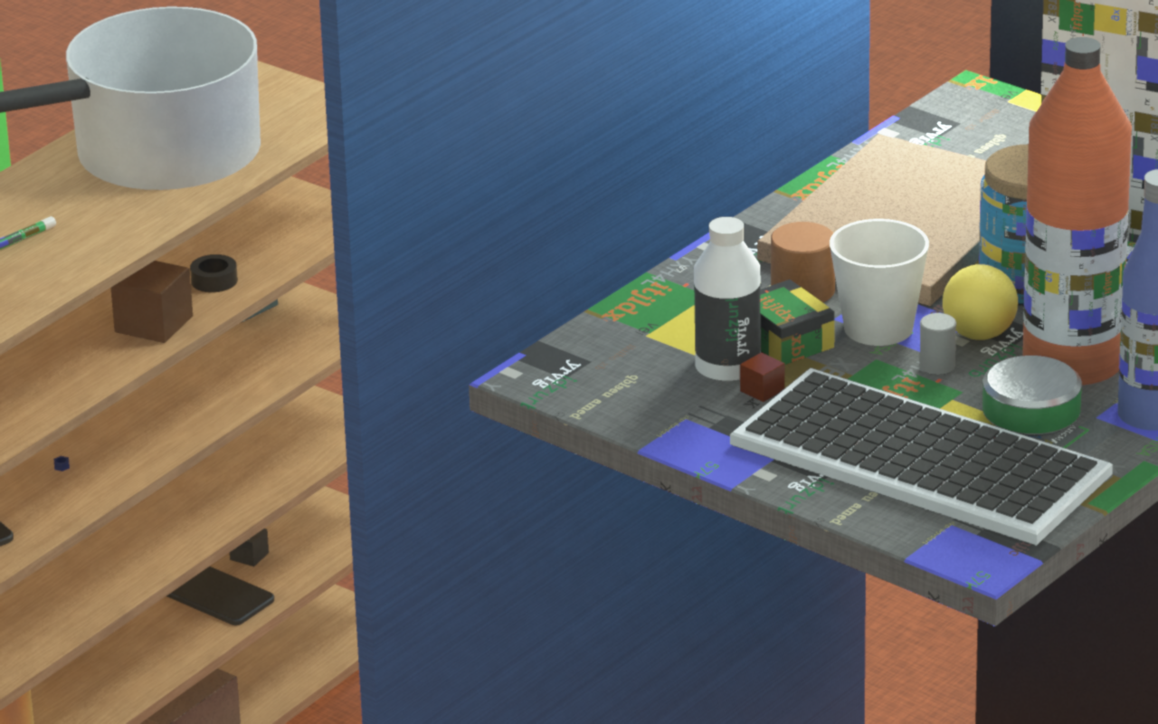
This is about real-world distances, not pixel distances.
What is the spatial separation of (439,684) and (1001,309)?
0.700 m

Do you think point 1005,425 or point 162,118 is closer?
point 1005,425

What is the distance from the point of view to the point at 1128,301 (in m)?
3.987

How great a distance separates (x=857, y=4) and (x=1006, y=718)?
33.67 inches

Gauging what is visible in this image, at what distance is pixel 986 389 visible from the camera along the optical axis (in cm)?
403.9

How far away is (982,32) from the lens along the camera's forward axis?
21.820 ft

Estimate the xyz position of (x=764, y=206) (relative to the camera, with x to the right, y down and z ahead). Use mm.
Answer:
(174, -146, 4396)

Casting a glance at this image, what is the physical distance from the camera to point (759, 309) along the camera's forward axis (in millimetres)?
4112

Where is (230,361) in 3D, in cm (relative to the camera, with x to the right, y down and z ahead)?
(-38.0, 0.0, 510.4)

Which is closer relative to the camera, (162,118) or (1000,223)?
(1000,223)

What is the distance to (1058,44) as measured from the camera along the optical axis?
4.246 metres

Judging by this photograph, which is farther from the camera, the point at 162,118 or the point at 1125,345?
the point at 162,118

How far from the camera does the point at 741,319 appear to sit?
4.095m

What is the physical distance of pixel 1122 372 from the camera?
402.9 centimetres

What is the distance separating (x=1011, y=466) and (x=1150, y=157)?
0.437 meters

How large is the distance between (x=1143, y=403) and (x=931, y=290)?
0.277 meters

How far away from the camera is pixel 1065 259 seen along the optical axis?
4040 mm
